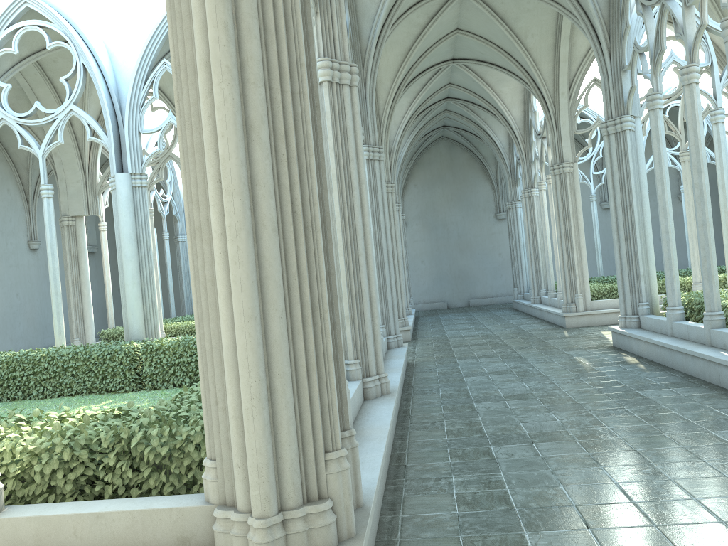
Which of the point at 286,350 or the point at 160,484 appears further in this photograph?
the point at 160,484

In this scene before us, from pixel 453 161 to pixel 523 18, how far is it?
46.3 ft

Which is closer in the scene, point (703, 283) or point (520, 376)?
point (703, 283)

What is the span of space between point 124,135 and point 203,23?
998 cm

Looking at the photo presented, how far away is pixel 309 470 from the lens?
3122mm

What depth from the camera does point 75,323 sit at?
55.0 ft

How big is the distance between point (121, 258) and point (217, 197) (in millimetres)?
9790

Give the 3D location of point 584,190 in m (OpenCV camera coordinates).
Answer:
(9.84, -3.66, 28.10)

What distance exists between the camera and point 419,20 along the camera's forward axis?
47.8ft

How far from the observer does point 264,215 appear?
305cm

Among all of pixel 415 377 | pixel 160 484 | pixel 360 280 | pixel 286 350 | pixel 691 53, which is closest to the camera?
pixel 286 350

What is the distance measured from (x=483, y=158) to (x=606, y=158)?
16.9 metres

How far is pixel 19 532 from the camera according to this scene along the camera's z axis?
3.30 m

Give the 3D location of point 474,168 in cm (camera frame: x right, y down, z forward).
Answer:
(501, -472, 2856)

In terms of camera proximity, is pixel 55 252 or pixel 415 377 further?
pixel 55 252

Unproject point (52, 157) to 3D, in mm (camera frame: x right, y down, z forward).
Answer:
(-8337, -3090, 16861)

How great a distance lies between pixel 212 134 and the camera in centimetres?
307

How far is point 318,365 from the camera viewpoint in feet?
10.5

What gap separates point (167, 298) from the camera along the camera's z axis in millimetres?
29900

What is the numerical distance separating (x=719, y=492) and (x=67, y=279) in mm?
16449

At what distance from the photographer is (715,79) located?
11.0m

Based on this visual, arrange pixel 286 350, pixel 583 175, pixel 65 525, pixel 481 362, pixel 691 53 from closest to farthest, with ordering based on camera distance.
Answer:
pixel 286 350, pixel 65 525, pixel 691 53, pixel 481 362, pixel 583 175

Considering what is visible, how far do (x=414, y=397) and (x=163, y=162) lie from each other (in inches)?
446
